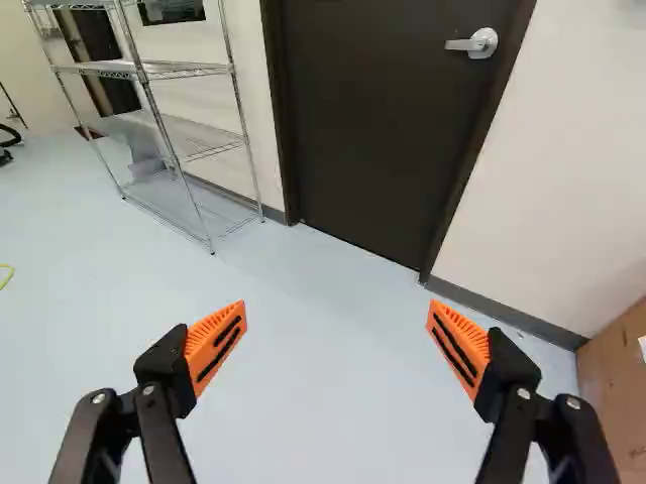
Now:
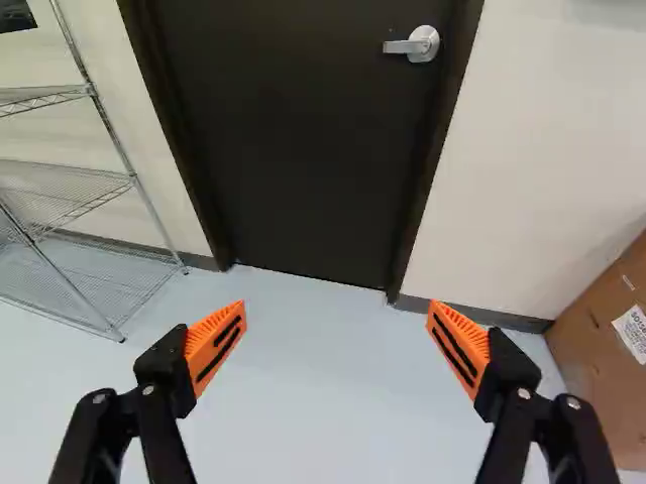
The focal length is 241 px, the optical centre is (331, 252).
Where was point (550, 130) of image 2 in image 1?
[595, 129]
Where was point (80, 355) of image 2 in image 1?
[185, 253]
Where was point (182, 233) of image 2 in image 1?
[268, 189]
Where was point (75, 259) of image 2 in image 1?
[194, 195]
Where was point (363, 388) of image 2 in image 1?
[370, 333]
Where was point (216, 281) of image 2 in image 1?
[282, 234]
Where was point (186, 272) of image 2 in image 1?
[263, 221]
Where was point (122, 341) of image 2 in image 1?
[213, 253]
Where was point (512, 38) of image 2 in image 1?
[559, 41]
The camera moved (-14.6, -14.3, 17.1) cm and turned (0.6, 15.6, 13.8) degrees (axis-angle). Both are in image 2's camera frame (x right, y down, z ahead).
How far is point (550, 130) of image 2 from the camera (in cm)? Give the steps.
Same point in image 1: (595, 129)
Lens distortion: too large to triangulate
Depth: about 60.1 cm
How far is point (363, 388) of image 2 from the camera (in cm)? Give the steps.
Same point in image 1: (370, 333)
Lens distortion: small
Without the rotation = (370, 333) rotated by (-0.6, -15.6, -13.8) degrees = (323, 331)
Parallax in y = 331 - 388 = -57 px
Pixels from centre = 331 - 252 = 79 px
Depth = (focal length * move down - pixels from centre * move ahead) / parallax = (241 * (-14.3) - 79 * 17.1) / (-57) = (-3446.3 - 1350.9) / (-57) = -4797.2 / (-57) = 84.2 cm
